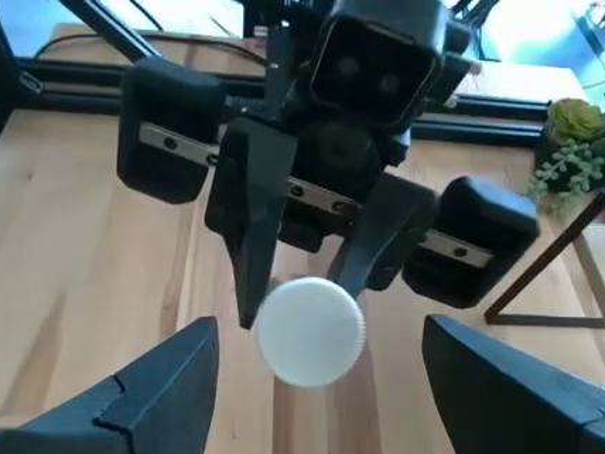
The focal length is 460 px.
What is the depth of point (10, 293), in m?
0.406
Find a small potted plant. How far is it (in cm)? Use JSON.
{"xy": [601, 143], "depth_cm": 48.2}
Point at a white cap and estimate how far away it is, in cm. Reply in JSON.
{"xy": [308, 327], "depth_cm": 11.5}
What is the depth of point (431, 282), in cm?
21.8
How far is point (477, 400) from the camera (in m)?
0.082
